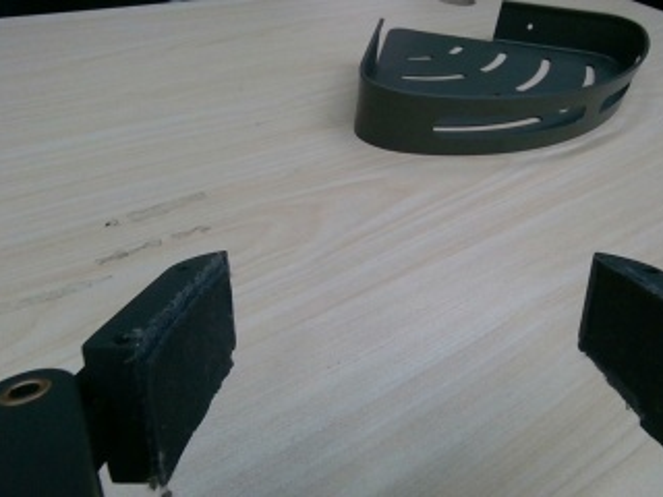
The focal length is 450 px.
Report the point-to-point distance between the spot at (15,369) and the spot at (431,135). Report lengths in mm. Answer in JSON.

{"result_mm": 239}

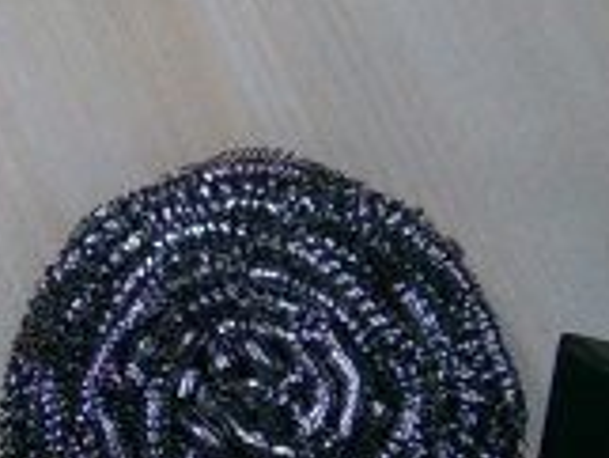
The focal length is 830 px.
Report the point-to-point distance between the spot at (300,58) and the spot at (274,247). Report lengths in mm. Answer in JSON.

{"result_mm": 49}

